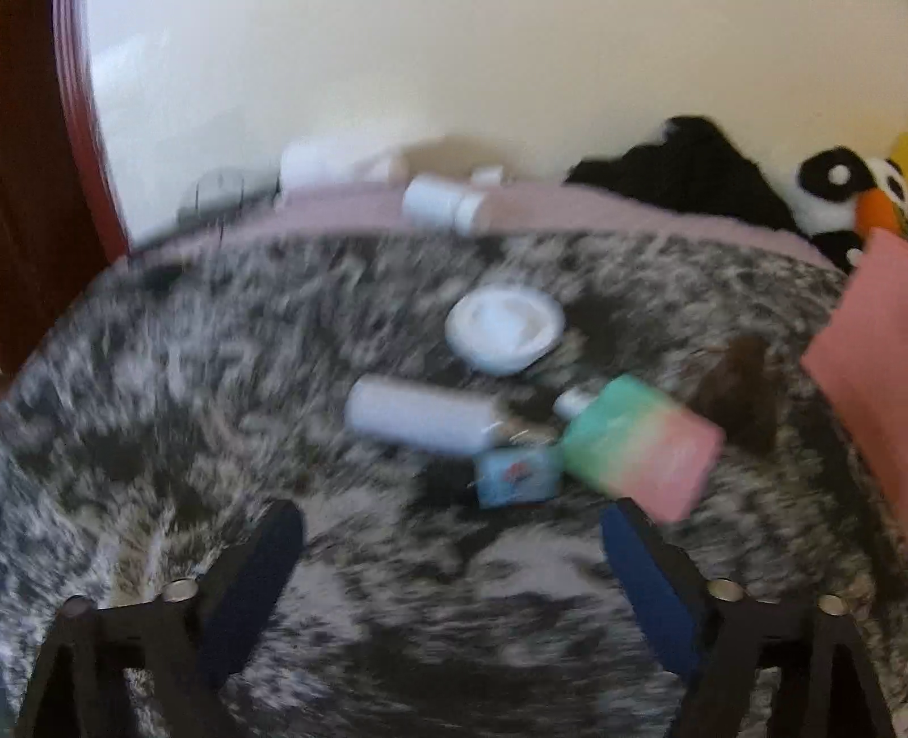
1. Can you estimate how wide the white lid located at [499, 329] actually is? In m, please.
Approx. 0.069 m
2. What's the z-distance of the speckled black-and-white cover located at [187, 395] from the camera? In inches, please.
Approx. 8.7 in
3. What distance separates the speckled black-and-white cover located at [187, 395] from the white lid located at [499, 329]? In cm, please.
Approx. 21.6 cm
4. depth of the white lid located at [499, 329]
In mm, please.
Approx. 214 mm
